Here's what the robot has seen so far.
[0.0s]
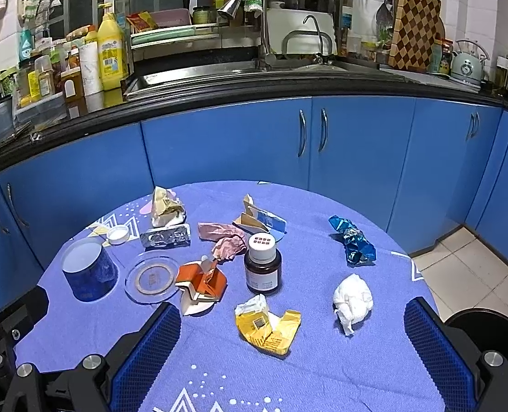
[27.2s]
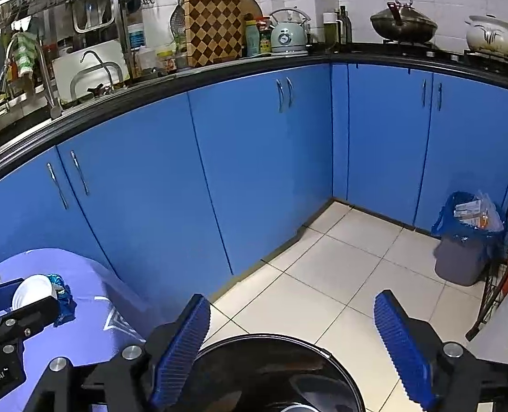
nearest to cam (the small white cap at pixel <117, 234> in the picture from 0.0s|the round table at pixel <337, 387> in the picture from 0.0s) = round table
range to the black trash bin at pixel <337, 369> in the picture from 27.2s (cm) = 25
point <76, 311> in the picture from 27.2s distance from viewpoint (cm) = 29
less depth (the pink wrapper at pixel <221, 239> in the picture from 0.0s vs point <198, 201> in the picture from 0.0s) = pink wrapper at pixel <221, 239> in the picture from 0.0s
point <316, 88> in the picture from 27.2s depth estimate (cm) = 106
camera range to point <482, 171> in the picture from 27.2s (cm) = 79
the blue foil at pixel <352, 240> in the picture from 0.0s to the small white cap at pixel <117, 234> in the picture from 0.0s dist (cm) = 37
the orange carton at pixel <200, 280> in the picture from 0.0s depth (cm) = 32
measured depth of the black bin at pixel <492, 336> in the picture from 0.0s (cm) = 31
